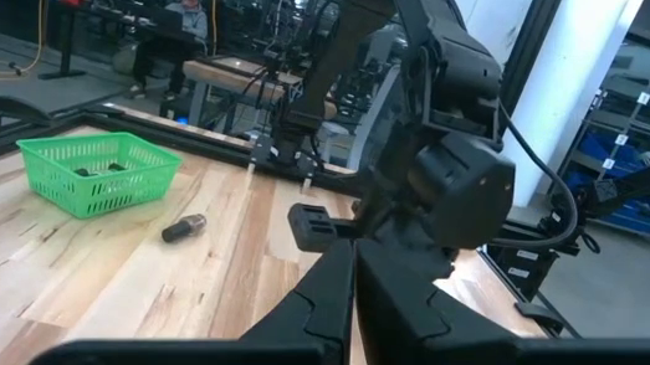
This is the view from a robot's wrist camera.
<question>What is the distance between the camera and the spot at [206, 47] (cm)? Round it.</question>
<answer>349</answer>
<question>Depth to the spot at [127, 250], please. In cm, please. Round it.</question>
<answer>41</answer>
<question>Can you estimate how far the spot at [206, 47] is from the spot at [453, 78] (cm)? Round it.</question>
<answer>354</answer>
